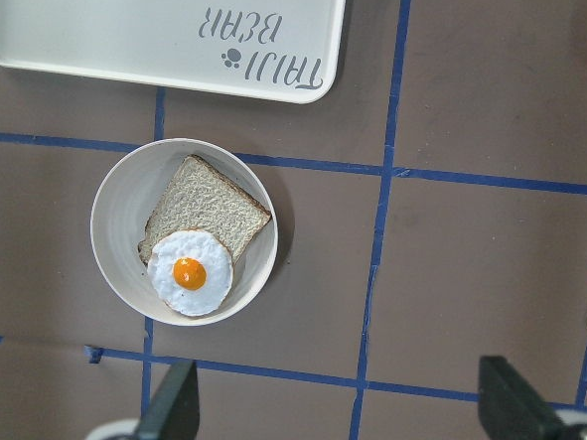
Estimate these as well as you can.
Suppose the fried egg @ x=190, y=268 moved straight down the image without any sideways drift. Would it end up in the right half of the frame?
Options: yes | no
no
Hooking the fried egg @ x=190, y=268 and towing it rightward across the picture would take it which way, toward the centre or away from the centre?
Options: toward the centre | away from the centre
toward the centre
